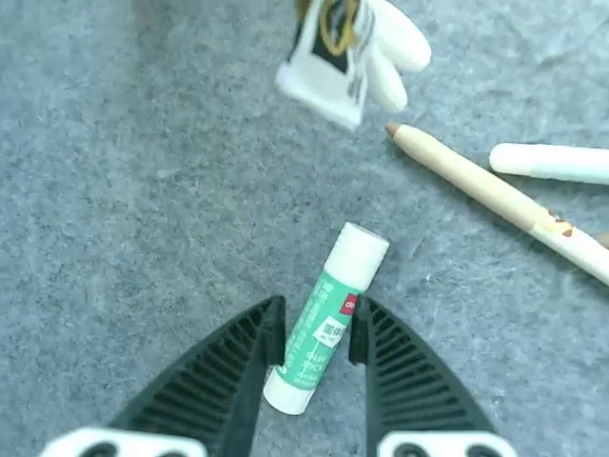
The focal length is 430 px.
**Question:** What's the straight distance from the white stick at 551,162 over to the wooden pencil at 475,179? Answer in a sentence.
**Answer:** The 3D distance between the white stick at 551,162 and the wooden pencil at 475,179 comes to 0.026 meters.

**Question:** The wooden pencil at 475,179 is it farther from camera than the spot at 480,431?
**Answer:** yes

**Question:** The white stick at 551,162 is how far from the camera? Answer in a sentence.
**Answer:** The white stick at 551,162 lies at roughly 0.153 meters from the camera.

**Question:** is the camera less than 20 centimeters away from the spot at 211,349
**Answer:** yes

